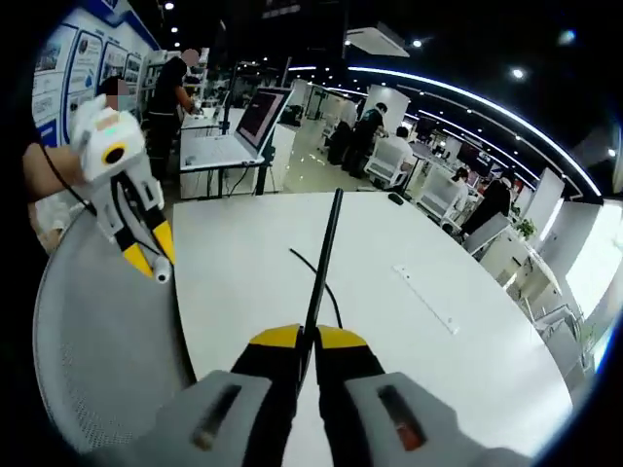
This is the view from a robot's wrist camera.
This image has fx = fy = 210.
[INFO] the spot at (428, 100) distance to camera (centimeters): 402.4
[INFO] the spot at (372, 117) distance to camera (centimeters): 288.6
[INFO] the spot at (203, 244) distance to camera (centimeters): 46.7
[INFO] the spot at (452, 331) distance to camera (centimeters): 42.9
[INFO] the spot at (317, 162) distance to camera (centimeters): 365.1
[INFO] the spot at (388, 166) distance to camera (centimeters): 247.6
